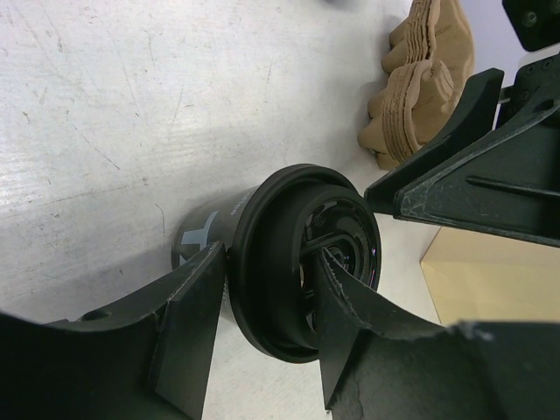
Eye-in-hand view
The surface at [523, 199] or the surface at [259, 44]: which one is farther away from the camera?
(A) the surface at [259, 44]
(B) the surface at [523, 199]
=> (A)
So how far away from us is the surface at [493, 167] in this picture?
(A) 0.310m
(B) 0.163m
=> (B)
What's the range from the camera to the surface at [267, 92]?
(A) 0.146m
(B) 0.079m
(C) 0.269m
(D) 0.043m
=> (C)
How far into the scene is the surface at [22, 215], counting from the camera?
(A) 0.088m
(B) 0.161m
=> (B)
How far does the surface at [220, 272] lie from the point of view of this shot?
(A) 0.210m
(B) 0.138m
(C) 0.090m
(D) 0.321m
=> (B)
